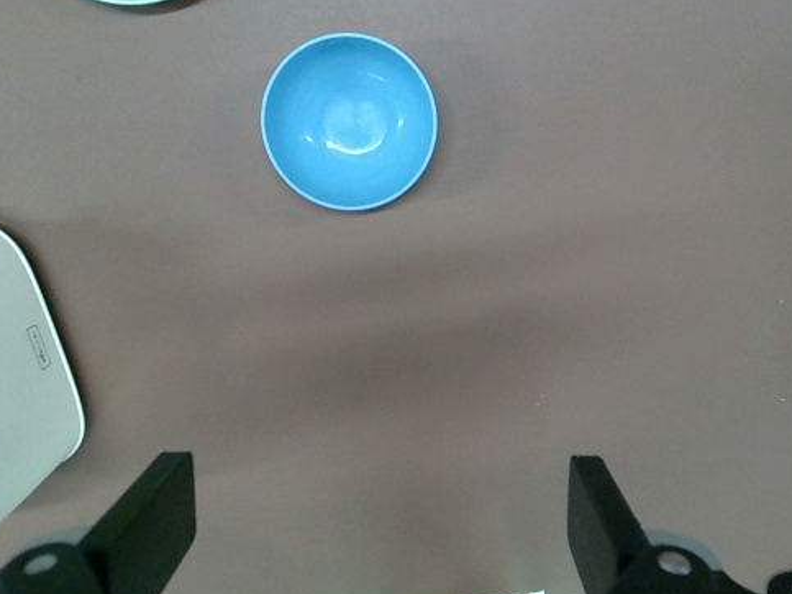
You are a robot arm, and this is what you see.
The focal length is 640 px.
Ignore everything else; how wide is the small round blue bowl @ (348, 115) (cm)?
~13.6 cm

What's the depth to the small round blue bowl @ (348, 115) (cm)?
~52.3 cm

